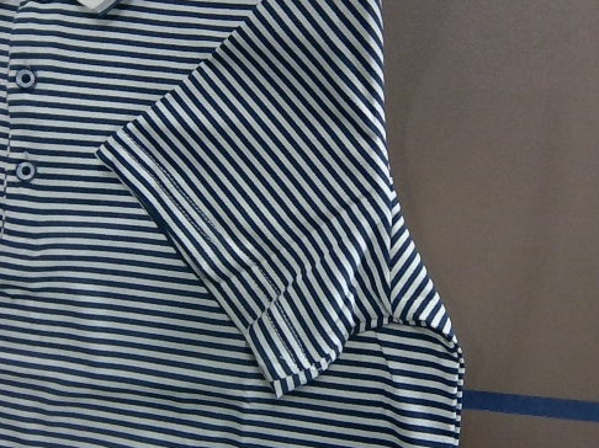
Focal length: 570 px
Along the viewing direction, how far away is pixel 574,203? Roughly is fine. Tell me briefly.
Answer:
Pixel 574,203 sits about 27 cm away.
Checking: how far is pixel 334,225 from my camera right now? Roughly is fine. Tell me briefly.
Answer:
About 29 cm from the camera.
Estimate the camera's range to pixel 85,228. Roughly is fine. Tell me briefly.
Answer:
That's 31 cm.
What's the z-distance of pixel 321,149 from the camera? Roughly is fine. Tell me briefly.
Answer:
About 29 cm.
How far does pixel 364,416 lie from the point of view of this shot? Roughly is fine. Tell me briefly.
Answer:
The camera is 29 cm from pixel 364,416.
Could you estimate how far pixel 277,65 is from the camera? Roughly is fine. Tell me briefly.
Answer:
The camera is 30 cm from pixel 277,65.
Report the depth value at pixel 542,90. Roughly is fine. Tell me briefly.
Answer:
28 cm.
